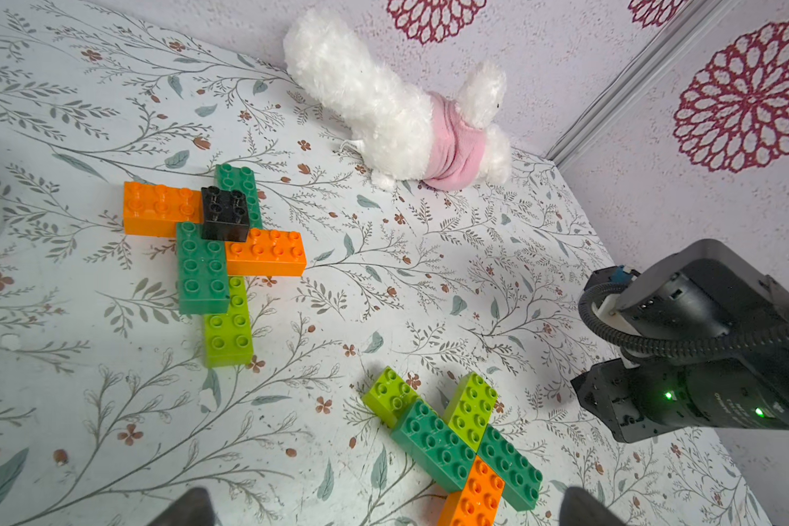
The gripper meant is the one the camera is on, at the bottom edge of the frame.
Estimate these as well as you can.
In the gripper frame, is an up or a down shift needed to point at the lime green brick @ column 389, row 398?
Down.
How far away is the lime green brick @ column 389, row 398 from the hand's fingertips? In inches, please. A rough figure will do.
8 in.
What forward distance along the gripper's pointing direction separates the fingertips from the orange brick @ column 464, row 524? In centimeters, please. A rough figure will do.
10 cm.
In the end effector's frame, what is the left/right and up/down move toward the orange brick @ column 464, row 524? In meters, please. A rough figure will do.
Right 0.05 m, down 0.16 m.
